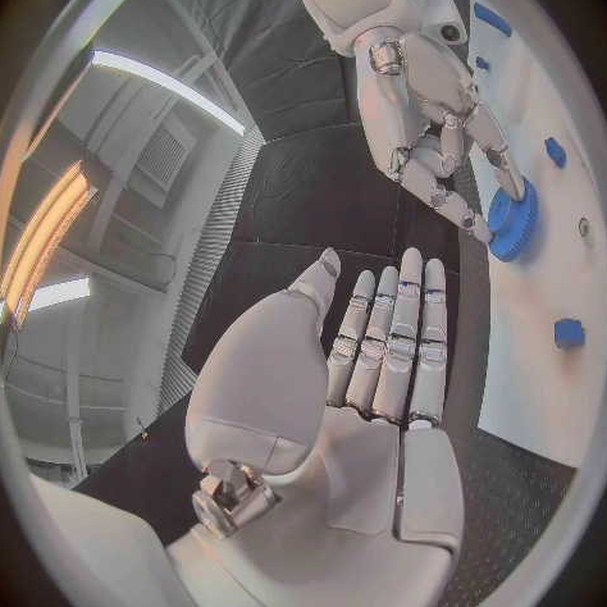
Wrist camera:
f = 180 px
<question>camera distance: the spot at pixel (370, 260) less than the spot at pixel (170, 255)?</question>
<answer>yep</answer>
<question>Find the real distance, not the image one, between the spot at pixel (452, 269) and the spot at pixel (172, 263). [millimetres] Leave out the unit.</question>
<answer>2367</answer>
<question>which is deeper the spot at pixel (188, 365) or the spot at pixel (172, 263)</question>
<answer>spot at pixel (172, 263)</answer>
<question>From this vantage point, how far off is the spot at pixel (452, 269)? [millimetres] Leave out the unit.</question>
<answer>512</answer>
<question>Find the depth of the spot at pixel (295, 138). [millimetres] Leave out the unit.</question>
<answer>1031</answer>
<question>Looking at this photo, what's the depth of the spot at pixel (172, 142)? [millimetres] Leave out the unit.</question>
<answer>1326</answer>
